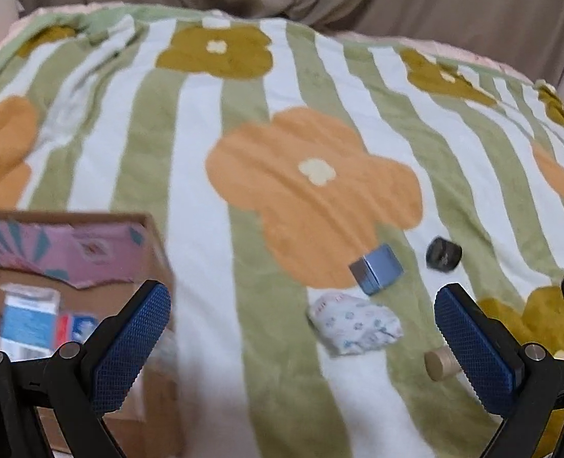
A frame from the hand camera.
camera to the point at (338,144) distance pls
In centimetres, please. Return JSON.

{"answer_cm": 43.1}

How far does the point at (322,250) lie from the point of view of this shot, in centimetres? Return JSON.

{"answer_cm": 33.4}

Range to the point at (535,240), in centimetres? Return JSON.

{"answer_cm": 37.6}

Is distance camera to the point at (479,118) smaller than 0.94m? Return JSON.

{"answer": true}

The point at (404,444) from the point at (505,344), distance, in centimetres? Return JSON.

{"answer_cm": 21.1}

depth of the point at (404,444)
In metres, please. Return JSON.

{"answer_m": 0.207}

